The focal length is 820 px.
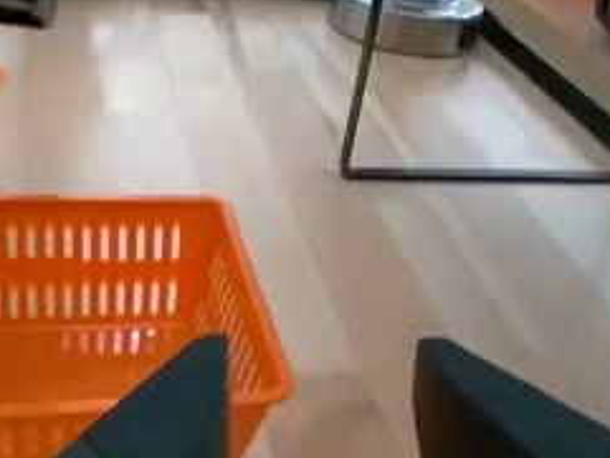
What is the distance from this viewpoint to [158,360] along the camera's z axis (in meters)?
0.328

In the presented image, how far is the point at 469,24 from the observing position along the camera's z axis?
702mm

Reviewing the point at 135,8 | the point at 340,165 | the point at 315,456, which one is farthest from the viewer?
the point at 135,8

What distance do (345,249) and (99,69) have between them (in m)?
0.250

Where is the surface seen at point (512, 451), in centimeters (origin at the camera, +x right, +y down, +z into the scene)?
(1.9, 2.1, 7.7)

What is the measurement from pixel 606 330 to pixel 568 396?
6.2cm

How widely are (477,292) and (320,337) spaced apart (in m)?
0.095

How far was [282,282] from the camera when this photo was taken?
39.5 cm

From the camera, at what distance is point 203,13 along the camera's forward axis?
2.299 ft

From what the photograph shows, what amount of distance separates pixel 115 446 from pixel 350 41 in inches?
25.75

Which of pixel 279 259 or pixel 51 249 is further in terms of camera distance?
pixel 279 259

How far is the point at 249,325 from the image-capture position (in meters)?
0.273

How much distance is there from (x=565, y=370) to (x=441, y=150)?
217 millimetres

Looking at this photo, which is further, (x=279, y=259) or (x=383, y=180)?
(x=383, y=180)

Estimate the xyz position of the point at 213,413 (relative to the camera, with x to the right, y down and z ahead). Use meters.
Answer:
(-0.010, 0.019, 0.085)

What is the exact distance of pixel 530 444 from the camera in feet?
0.250

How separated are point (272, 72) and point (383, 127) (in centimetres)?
10.4

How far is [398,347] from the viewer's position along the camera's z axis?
365mm

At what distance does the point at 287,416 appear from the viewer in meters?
0.317

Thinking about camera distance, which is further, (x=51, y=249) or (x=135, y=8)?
(x=135, y=8)

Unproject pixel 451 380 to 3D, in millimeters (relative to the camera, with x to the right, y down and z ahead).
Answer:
(16, 17, 92)

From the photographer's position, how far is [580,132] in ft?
2.012

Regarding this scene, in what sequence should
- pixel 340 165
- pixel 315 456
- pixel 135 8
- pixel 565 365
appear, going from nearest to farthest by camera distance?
pixel 315 456
pixel 565 365
pixel 340 165
pixel 135 8
